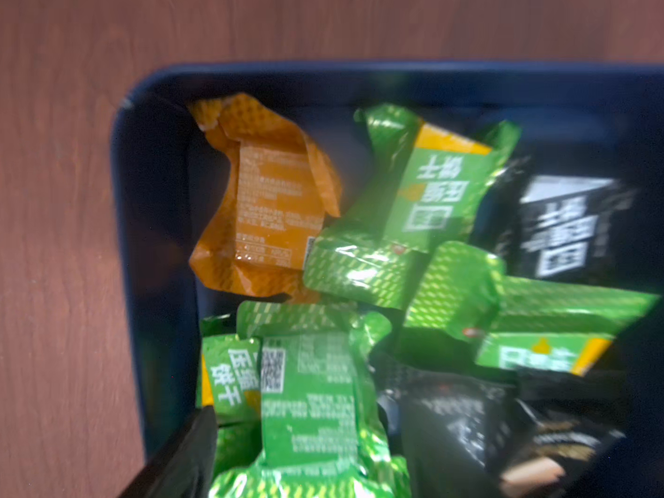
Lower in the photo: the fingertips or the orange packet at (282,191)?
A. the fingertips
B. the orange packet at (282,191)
A.
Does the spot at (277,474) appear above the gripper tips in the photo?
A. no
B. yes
A.
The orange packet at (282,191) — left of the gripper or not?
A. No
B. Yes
B.
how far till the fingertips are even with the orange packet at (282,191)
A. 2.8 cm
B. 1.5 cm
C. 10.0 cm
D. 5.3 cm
D.
